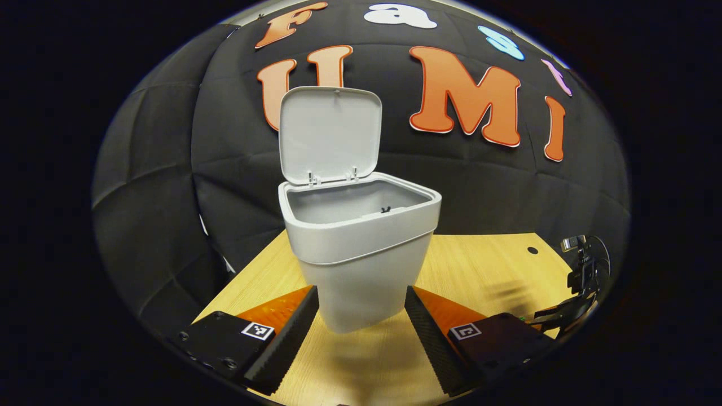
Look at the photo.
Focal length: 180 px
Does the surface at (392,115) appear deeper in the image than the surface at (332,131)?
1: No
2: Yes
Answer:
2
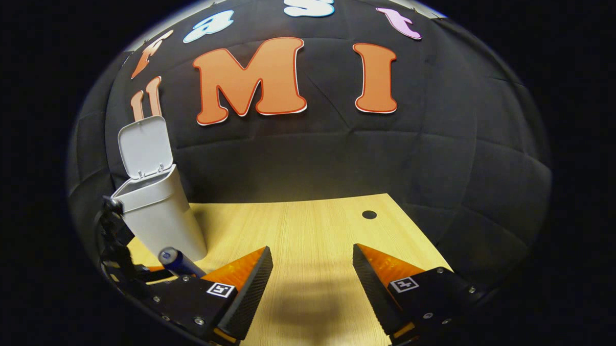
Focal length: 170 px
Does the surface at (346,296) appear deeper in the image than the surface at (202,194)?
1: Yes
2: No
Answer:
2
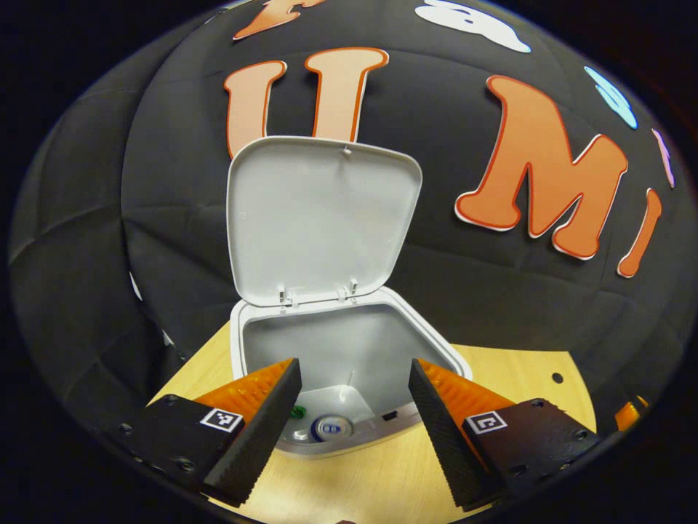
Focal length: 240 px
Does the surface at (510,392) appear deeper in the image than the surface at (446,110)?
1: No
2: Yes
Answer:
2
